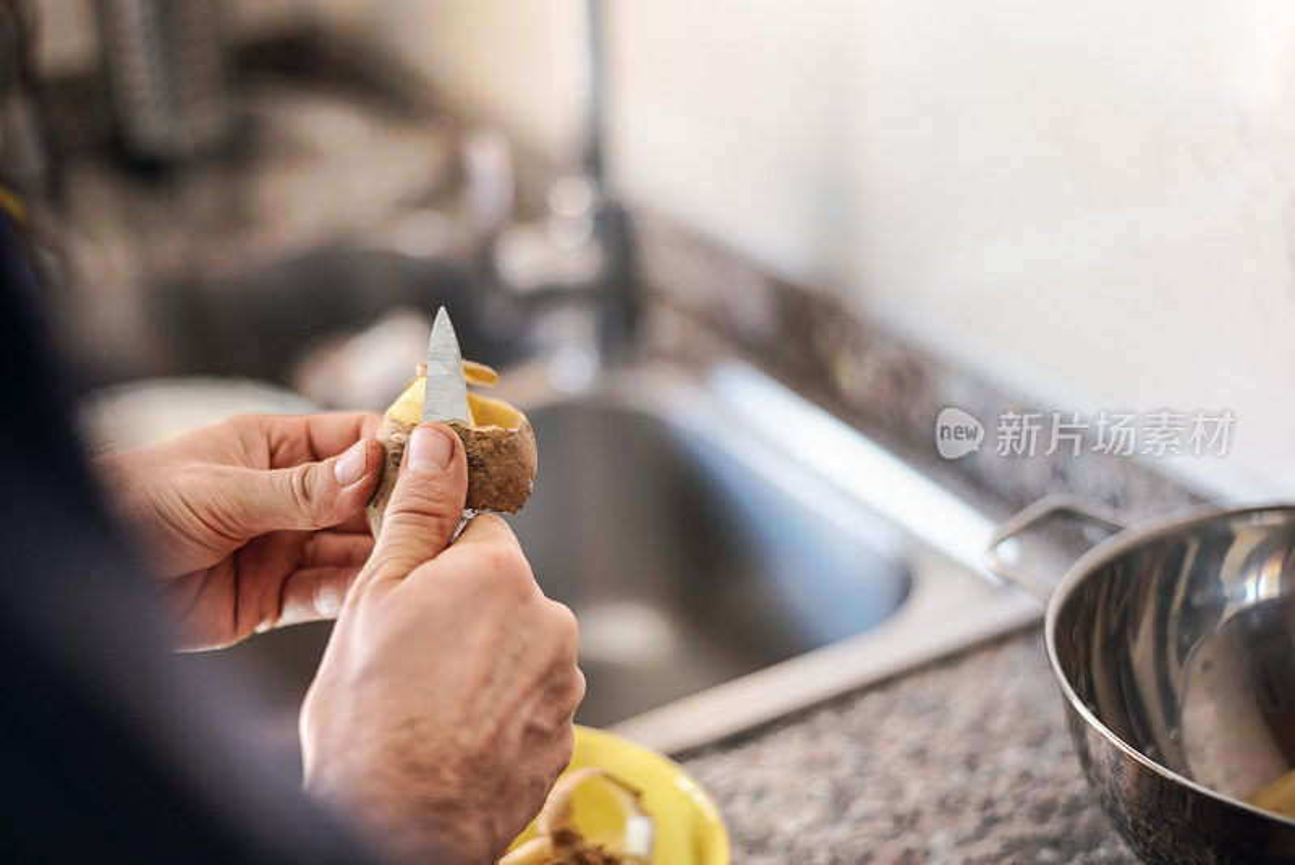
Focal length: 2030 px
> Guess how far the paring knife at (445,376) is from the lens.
83.6 cm.
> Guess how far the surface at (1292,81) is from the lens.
106.9 cm.
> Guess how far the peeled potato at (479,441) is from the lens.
84.0 cm.
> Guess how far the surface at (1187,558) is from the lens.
104.8 cm.
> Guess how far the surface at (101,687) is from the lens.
75.1 cm.
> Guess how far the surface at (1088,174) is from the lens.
120.2 cm.
